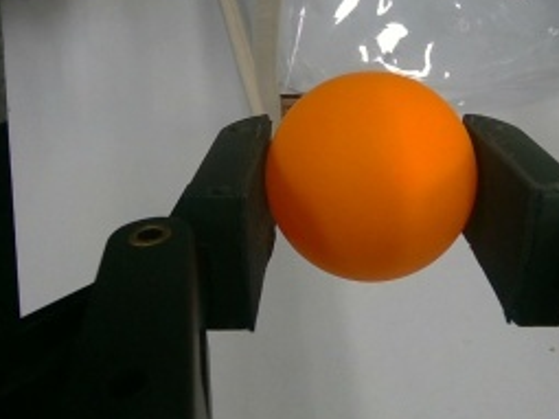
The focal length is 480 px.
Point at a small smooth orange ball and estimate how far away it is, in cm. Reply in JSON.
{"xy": [369, 165], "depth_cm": 8.7}
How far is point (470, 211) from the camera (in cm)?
9.7
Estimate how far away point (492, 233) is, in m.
0.091
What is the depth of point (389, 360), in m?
0.261
